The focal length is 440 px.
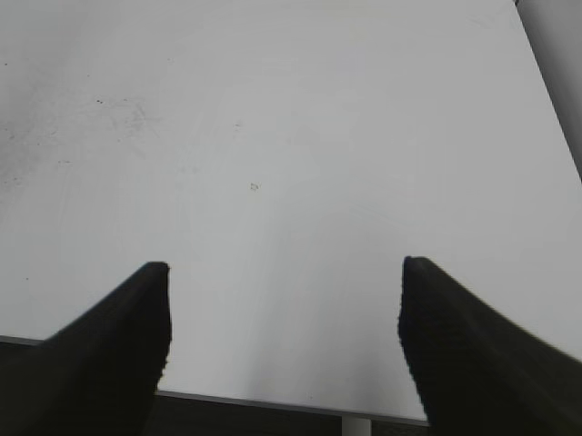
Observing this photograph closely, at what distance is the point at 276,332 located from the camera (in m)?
0.327

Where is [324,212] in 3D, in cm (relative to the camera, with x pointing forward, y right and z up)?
(39.1, 2.7, -1.0)

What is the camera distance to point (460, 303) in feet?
0.304

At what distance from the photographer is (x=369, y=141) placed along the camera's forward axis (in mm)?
443

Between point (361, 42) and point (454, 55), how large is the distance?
110mm

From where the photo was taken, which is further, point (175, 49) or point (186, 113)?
point (175, 49)

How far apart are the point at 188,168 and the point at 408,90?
0.253 meters

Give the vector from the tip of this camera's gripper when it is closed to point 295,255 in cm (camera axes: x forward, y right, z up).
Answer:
(24.3, 0.3, -1.9)

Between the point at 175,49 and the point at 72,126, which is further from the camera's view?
the point at 175,49

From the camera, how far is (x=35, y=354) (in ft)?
0.251

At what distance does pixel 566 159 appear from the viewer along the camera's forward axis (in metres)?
0.444

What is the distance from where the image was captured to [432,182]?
41.7cm

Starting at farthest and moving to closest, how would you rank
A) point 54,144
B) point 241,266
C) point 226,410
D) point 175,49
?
point 175,49
point 54,144
point 241,266
point 226,410

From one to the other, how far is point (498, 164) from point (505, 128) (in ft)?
0.176

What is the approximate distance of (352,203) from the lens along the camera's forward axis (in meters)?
0.398

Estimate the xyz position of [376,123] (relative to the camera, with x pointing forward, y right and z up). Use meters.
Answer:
(0.458, 0.086, 0.080)

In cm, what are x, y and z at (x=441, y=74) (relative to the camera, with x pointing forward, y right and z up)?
(50.9, 16.8, 14.3)

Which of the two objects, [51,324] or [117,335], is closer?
[117,335]

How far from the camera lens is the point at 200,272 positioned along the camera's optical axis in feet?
1.154

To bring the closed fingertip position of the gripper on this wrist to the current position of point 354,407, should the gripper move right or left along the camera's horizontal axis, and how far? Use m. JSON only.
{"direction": "right", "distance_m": 0.042}

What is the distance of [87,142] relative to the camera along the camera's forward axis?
1.386ft

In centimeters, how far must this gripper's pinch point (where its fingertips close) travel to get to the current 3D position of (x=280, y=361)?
21.3

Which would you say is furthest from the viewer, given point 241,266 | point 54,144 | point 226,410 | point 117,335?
point 54,144

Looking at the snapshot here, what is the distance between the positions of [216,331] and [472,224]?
0.234 metres

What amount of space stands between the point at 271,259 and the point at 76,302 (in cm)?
14.8

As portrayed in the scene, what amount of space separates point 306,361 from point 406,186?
185 millimetres

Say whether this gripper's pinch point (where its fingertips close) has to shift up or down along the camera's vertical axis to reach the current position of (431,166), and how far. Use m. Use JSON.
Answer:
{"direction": "up", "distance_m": 0.058}
